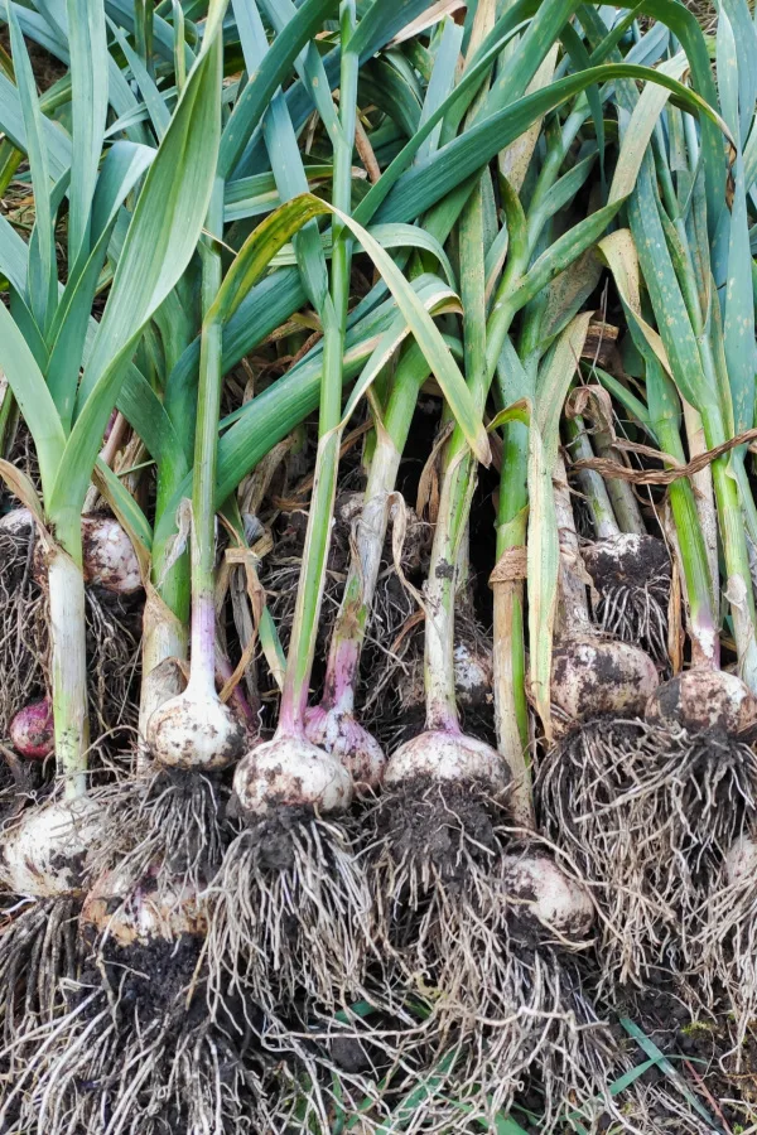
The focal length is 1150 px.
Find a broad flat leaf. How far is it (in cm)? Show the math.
Pixel: (146, 264)
Edges: (56, 513), (218, 37)
Apparent size = √((218 - 56)² + (513 - 37)²) = 503 px
Actual size ≈ 22.0 cm
Depth = focal length · actual size / apparent size = 1150 · 22.0 / 503 = 50.3 cm
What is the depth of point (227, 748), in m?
0.500
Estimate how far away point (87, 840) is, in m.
0.510
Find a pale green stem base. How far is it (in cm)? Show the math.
Pixel: (68, 671)
Edges: (58, 547), (73, 797)
Apparent size = √((73 - 58)² + (797 - 547)²) = 250 px
Actual size ≈ 11.5 cm
Depth = focal length · actual size / apparent size = 1150 · 11.5 / 250 = 52.9 cm
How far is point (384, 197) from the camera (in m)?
0.579
